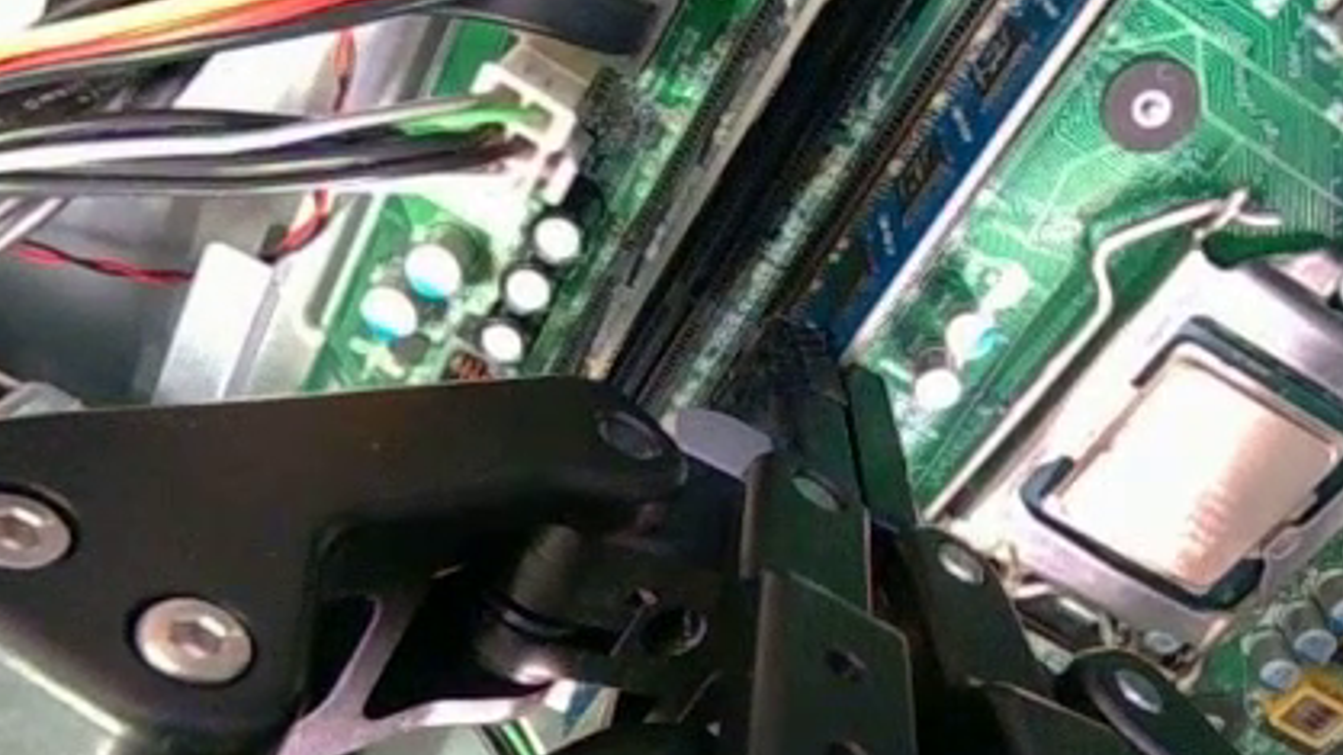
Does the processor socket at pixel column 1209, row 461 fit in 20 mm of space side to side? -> No
